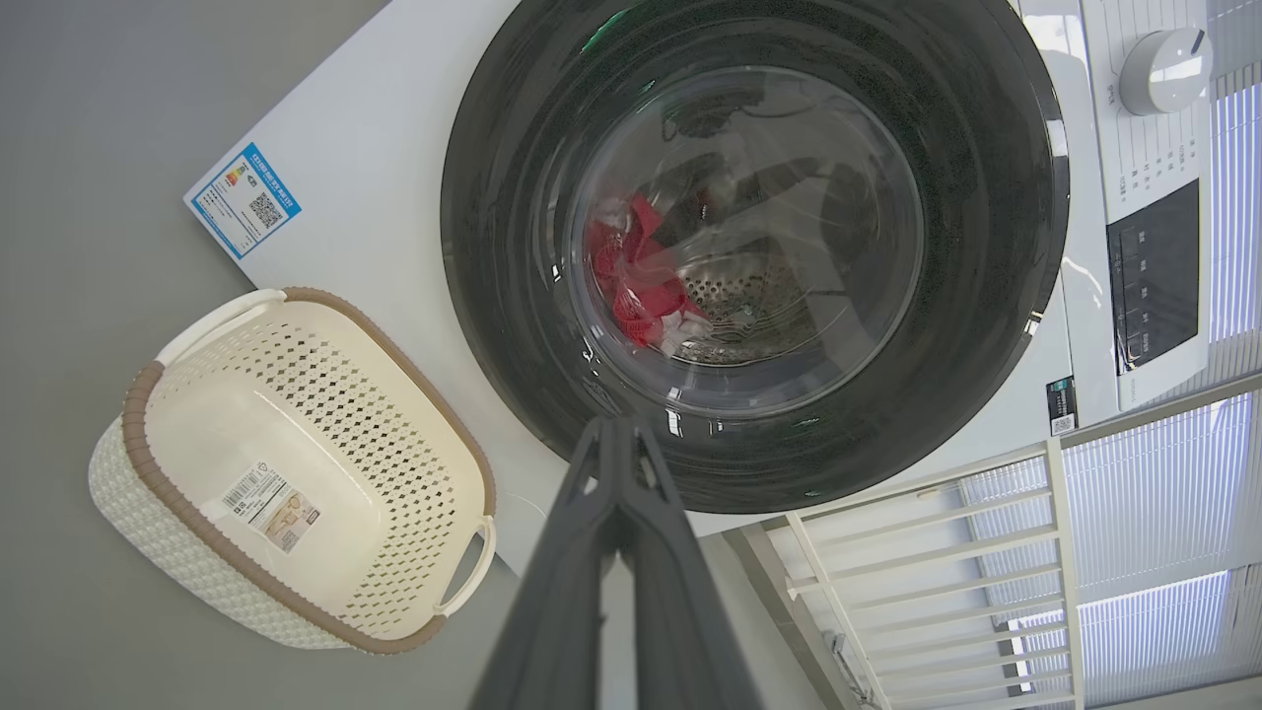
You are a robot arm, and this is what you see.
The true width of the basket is 28 cm.
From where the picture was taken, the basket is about 45 cm away.
